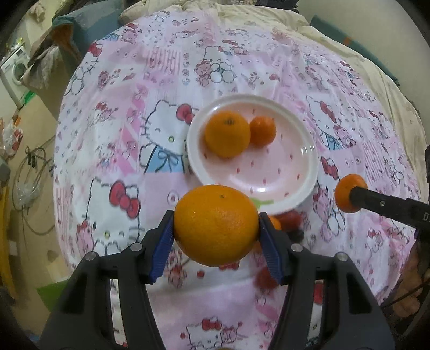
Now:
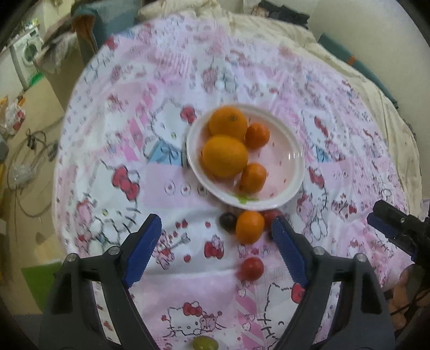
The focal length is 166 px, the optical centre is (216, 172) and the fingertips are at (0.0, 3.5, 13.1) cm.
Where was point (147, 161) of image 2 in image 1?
[144, 172]
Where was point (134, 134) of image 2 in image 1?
[127, 143]
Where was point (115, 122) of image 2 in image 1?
[106, 132]
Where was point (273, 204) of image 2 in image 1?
[289, 204]
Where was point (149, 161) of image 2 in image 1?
[147, 171]
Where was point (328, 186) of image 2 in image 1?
[342, 175]
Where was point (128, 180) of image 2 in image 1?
[126, 196]
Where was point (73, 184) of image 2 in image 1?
[71, 205]
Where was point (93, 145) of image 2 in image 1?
[86, 160]
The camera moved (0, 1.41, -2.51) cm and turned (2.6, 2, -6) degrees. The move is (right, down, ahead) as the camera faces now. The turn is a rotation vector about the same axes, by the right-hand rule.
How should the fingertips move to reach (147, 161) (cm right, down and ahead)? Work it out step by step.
In image 1: (144, 172)
Lens distortion: small
With the camera's turn undone = (144, 172) rotated by (-2.6, -2, 6) degrees = (137, 172)
Disparity in y = 172 - 161 = 11 px
Pixels from centre = 172 - 172 = 0 px
Depth = (focal length * move down - pixels from centre * move ahead) / disparity = (166 * 1.41 - 0 * (-2.51)) / 11 = (234.06 - 0) / 11 = 234.06 / 11 = 21.3 cm
Right of the camera ~ -9.4 cm
Down from the camera ~ -1.5 cm
From the fingertips = (right, down, depth) - fingertips = (-9.4, -1.5, 21.3) - (0.0, 3.5, 13.1) = (-9.4, -5.0, 8.2) cm
If I closed now, would that point be between the fingertips? no
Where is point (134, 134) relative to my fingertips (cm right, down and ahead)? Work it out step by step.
In image 1: (127, 143)
Lens distortion: large, but it has little effect on this depth
With the camera's turn undone = (127, 143) rotated by (-2.6, -2, 6) degrees = (123, 141)
Disparity in x = 123 - 134 = -11 px
Pixels from centre = 123 - 216 = -93 px
Depth = (focal length * move right - pixels from centre * move ahead) / disparity = (166 * 0 - (-93) * (-2.51)) / (-11) = (0 - 233.43) / (-11) = -233.43 / (-11) = 21.2 cm
Right of the camera ~ -11.7 cm
Down from the camera ~ -5.5 cm
From the fingertips = (right, down, depth) - fingertips = (-11.7, -5.5, 21.2) - (0.0, 3.5, 13.1) = (-11.7, -9.0, 8.1) cm
If I closed now, would that point be between the fingertips? no
